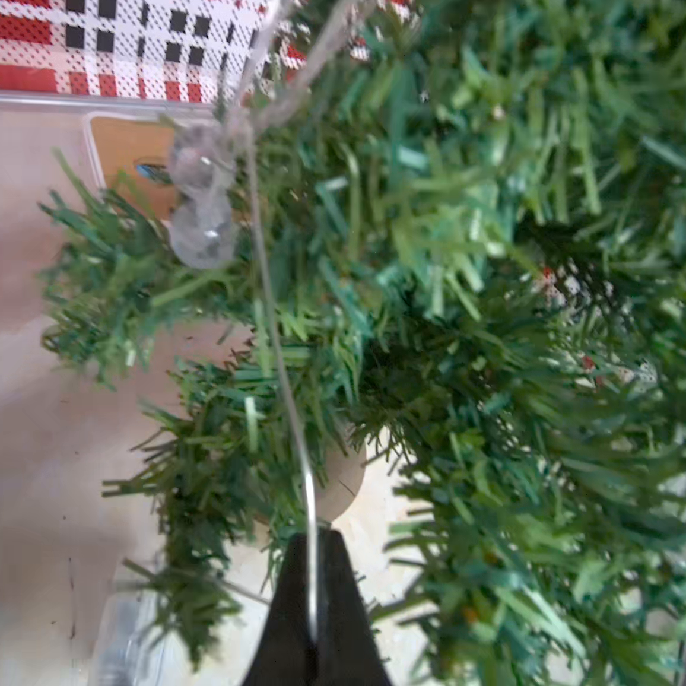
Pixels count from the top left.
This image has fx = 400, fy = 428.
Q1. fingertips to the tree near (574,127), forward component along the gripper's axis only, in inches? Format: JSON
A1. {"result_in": 1.0}

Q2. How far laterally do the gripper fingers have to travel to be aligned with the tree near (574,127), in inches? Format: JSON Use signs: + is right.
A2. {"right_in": 2.1}

